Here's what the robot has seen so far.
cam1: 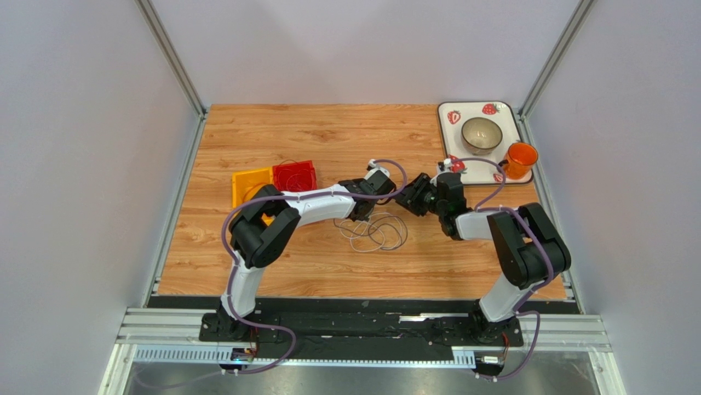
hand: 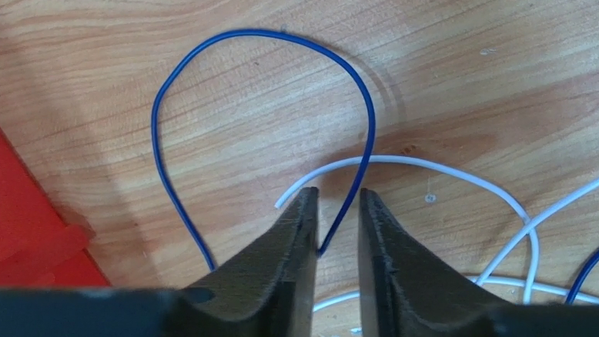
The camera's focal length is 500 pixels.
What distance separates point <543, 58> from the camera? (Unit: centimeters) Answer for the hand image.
The depth is 12.1 cm.
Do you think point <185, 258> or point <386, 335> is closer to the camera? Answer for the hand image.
Looks like point <386, 335>.
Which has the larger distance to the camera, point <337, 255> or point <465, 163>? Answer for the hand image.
Point <337, 255> sits farther back.
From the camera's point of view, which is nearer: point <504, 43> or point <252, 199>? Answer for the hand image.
Point <504, 43> is nearer the lens.
